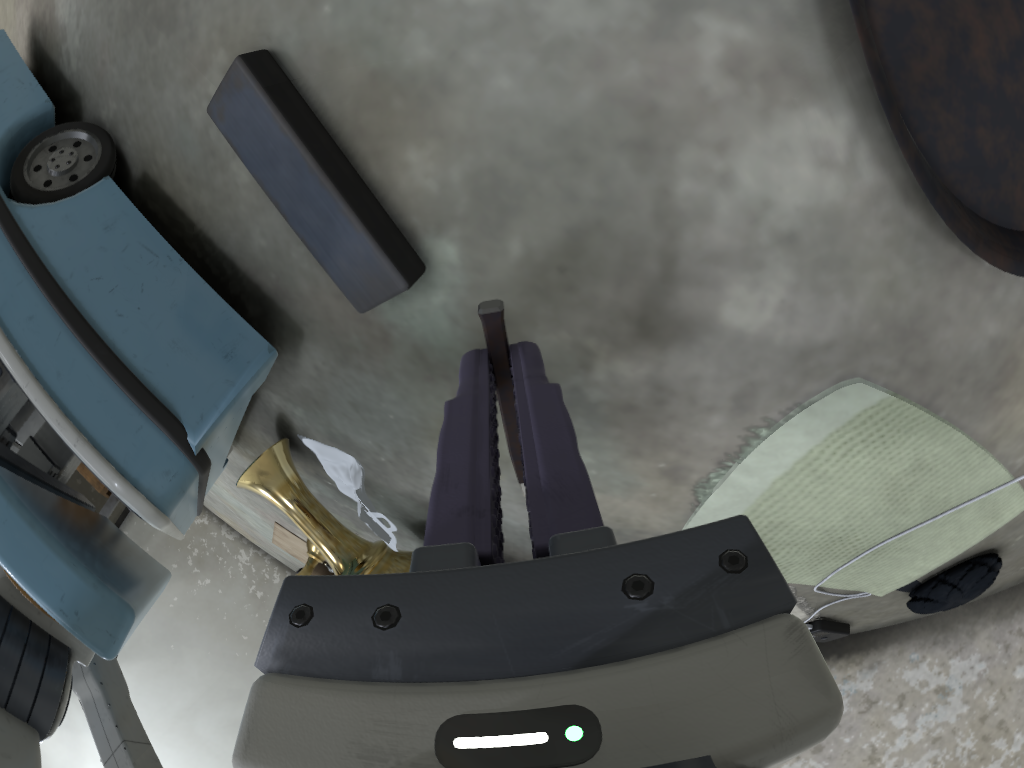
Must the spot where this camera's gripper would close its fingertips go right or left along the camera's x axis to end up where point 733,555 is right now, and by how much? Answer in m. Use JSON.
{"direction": "right", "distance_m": 0.037}

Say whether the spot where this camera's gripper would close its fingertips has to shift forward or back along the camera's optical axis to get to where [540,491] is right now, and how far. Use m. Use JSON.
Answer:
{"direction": "back", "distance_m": 0.079}

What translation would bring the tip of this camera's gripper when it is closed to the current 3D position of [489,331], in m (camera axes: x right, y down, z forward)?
(-0.004, -0.011, -0.017)

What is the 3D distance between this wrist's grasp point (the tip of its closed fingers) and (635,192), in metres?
0.11

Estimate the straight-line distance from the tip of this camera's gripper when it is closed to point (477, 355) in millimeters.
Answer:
15

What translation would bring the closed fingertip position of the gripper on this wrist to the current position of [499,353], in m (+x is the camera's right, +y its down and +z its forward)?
(-0.001, -0.004, -0.012)

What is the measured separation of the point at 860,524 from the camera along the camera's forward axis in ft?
0.95

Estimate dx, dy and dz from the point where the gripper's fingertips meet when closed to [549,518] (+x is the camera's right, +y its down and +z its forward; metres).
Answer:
(0.011, 0.035, -0.087)

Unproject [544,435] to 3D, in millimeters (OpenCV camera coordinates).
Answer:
(8, 13, 106)

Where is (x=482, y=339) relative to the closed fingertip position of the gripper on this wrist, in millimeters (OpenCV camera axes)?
(-17, -24, 129)

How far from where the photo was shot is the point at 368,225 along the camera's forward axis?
0.23 m

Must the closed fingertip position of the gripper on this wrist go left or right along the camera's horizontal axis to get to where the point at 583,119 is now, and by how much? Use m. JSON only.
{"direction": "right", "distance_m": 0.038}

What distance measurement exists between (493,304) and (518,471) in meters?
0.08

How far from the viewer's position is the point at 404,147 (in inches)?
8.21

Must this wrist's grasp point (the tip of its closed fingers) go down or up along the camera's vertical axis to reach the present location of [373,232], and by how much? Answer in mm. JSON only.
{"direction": "up", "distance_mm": 82}

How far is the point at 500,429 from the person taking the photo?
14.38 inches

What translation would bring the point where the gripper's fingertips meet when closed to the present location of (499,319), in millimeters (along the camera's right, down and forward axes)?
(0, -15, -20)

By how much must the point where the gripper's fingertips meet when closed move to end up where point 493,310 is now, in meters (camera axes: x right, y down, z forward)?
(-0.003, -0.018, -0.022)
